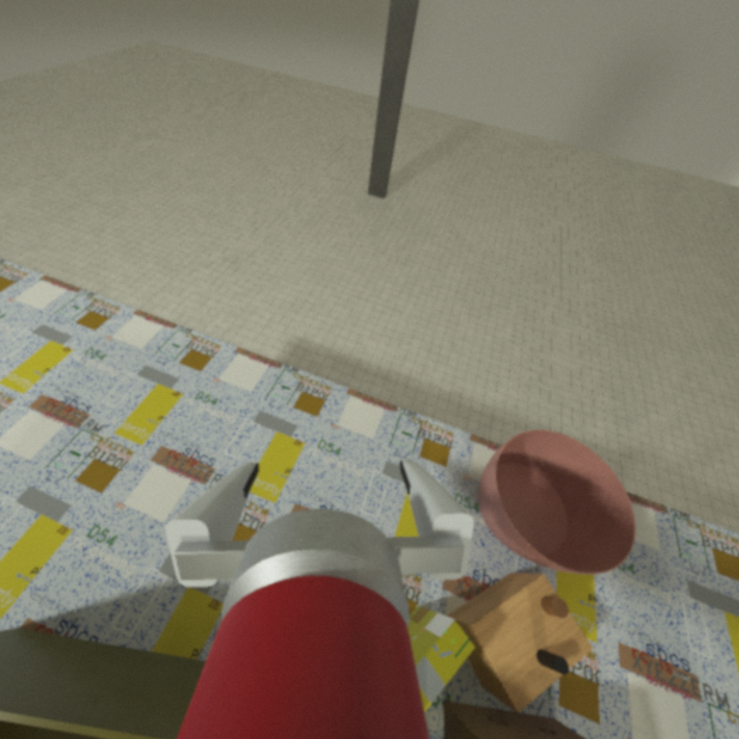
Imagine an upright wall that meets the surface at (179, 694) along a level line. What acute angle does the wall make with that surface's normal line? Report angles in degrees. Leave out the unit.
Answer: 90
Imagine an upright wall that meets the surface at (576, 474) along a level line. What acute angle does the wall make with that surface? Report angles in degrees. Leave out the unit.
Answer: 12
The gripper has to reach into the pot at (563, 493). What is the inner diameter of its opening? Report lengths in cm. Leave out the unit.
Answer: 12.6
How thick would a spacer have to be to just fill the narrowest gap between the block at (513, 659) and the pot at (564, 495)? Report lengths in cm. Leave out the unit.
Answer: 0.7
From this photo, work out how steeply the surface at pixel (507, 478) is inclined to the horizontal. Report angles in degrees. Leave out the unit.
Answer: 0
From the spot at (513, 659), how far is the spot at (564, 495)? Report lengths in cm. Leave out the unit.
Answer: 18.6
